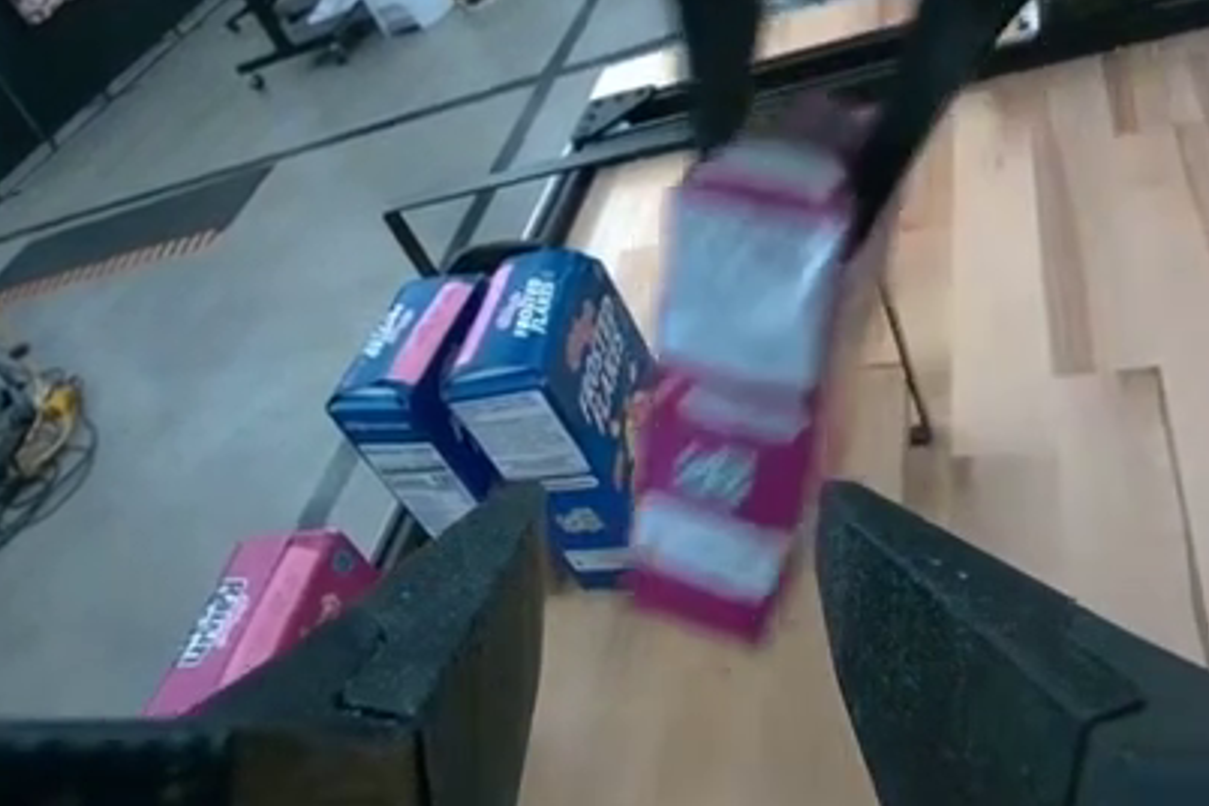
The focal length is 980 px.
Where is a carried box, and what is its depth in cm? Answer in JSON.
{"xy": [723, 404], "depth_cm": 20.4}
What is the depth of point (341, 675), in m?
0.06
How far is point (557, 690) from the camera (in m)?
0.38
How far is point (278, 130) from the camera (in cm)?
406.9
